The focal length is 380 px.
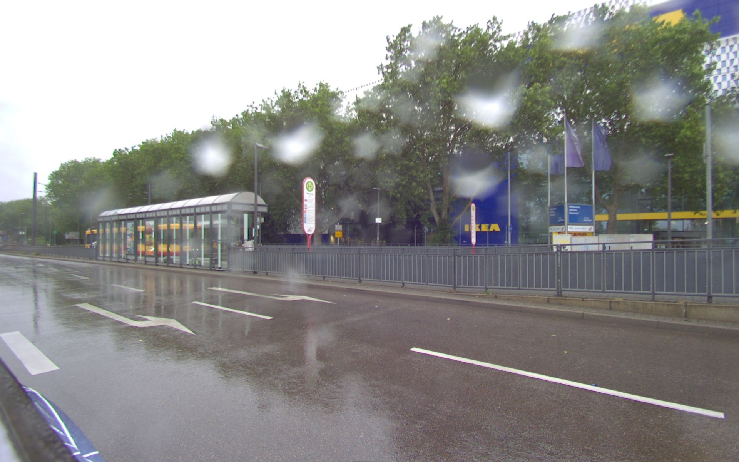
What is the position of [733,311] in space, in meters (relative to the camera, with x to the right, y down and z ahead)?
(5.35, 1.15, 5.55)

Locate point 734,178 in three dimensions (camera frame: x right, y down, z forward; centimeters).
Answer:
(2455, -333, 2546)

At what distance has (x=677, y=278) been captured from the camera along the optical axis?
6.09 meters

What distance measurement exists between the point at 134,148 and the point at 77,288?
63866mm

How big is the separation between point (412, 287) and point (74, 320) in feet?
22.7

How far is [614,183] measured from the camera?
3703 cm

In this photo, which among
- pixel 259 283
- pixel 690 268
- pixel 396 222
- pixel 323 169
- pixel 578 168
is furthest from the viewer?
pixel 396 222

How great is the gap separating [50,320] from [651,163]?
35.0 m

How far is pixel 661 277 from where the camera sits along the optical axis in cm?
617

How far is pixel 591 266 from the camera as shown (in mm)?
6854

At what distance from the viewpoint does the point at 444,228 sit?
3577 cm

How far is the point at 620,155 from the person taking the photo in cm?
3284

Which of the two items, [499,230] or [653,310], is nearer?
[653,310]

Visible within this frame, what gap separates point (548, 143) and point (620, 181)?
10.5 m

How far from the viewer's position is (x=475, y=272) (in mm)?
8288

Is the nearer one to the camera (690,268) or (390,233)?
(690,268)

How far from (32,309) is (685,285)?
40.7 feet

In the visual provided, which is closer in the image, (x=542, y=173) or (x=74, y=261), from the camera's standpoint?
(x=74, y=261)

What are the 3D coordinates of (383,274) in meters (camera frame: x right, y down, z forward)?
(0.52, 1.11, 9.82)

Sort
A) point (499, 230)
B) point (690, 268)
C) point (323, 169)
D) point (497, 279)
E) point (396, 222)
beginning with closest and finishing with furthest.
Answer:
1. point (690, 268)
2. point (497, 279)
3. point (323, 169)
4. point (396, 222)
5. point (499, 230)

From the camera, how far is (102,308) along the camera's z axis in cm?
824

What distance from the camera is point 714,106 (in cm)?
577

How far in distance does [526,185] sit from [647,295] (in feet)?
110
